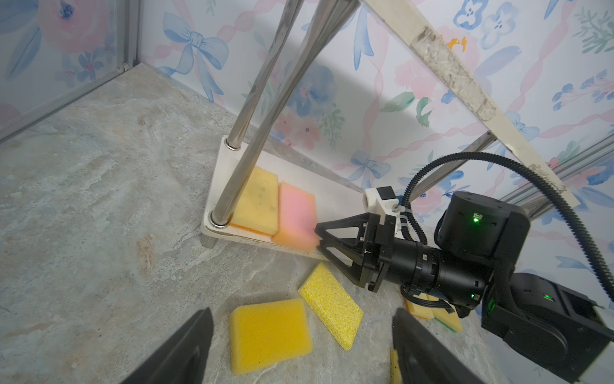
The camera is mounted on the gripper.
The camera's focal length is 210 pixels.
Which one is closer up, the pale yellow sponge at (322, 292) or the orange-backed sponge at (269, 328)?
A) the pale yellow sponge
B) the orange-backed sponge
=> B) the orange-backed sponge
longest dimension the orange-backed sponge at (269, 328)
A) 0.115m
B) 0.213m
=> A) 0.115m
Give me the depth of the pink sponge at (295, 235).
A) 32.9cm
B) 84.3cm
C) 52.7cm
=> A) 32.9cm
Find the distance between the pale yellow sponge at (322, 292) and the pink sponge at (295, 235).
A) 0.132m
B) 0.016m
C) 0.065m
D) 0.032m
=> A) 0.132m
